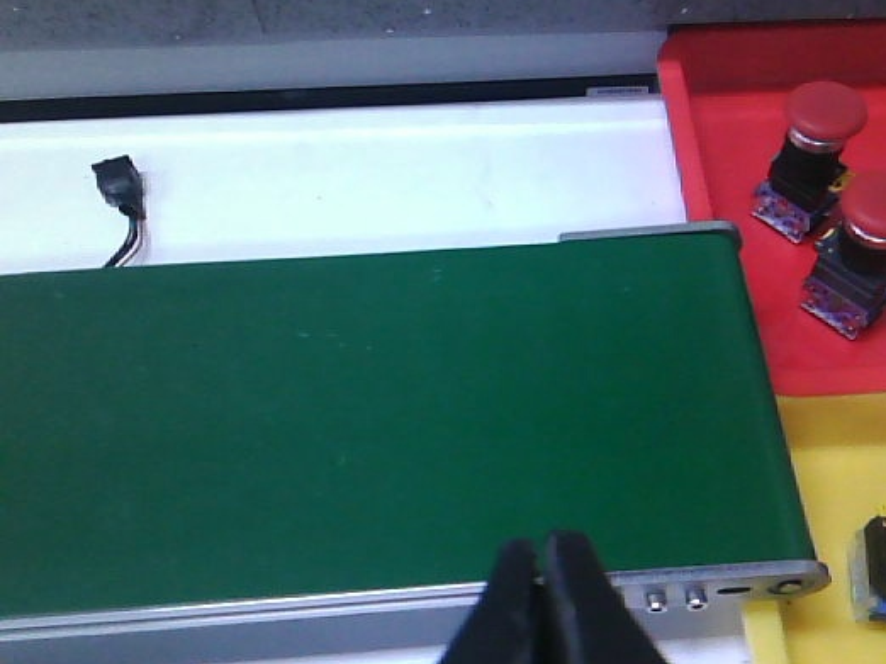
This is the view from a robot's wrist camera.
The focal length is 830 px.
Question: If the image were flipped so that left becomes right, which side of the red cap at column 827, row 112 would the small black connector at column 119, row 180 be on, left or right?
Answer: right

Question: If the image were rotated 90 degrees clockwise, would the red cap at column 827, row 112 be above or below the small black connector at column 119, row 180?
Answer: below

